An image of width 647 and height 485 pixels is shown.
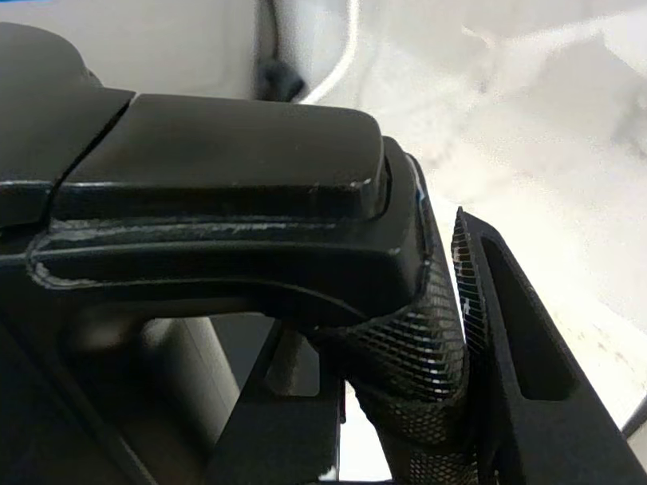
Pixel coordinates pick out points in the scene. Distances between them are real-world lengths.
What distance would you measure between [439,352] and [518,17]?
0.40 m

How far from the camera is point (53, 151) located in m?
0.07

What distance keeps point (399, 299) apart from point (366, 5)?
1.700 feet

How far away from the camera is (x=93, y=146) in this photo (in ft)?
0.25

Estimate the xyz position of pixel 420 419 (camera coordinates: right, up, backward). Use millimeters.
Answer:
(16, -30, -85)

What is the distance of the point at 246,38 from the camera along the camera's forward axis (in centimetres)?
60.1

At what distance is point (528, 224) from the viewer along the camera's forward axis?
45.9 cm

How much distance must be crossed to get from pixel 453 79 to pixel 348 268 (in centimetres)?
44.8

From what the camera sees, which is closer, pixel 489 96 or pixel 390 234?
pixel 390 234

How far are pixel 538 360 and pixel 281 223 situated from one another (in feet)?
0.16

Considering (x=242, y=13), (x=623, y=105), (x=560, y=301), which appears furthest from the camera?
(x=242, y=13)

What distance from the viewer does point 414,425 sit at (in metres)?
0.09

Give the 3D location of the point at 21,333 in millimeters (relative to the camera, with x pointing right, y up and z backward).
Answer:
(-42, -13, -74)

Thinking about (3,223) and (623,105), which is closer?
(3,223)

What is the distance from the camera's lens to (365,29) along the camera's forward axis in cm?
53.5

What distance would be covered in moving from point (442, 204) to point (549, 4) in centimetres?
21.0

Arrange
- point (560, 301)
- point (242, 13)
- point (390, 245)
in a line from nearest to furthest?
point (390, 245), point (560, 301), point (242, 13)

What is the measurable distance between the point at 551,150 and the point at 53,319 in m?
0.42

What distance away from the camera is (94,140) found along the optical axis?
7.7 cm

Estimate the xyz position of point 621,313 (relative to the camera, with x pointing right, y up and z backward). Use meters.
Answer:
(0.252, -0.060, -0.415)

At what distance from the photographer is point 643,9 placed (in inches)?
12.82

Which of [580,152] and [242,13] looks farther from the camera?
[242,13]

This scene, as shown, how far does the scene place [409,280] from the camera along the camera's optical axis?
71mm
